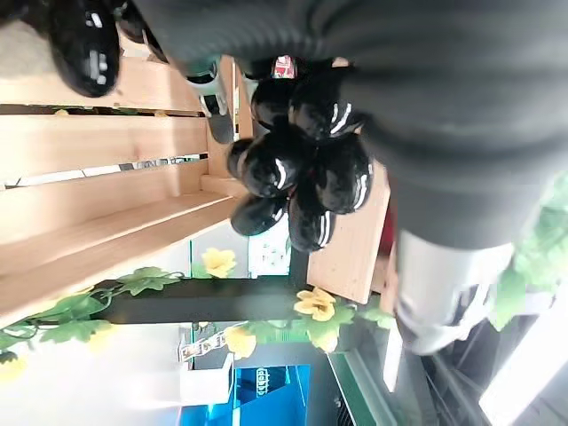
For this image, determine the depth of pixel (161, 13). Report lengths in centimeters. Return JSON.
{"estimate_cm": 5.9}
What depth does the camera see pixel (201, 189) at? Report lengths in centimeters. Return JSON.
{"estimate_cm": 54.2}
What's the range from the camera to pixel (424, 222)? Report lengths in centimeters. Return JSON.
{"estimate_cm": 6.2}
